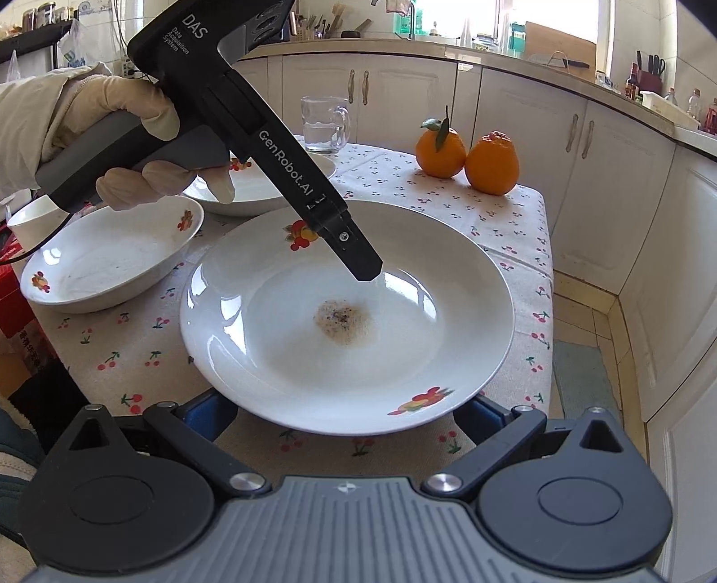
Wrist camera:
The spot at pixel 600,110 closer than the cherry-print tablecloth near 134,359?
Answer:
nope
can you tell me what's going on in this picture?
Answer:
a gripper is at a white dish with a dark, speckled smudge on it, on a patterned tablecloth in a kitchen, while a gloved hand holds a black handheld device over it.
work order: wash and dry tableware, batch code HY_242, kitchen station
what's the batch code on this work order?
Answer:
the batch code is HY_242.
What is the true 3D distance from the large white plate near 277,341 to the cherry-print tablecloth near 134,359? Tell me briefly.
Answer:
I get 0.098 metres.
Determine whether the large white plate near 277,341 or the smaller white bowl near 111,264 is closer to the camera. Tell me briefly.
Answer:
The large white plate is the nearer one.
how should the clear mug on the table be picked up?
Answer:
grip it gently by the handle or around its sides and keep it upright, since glass can break.
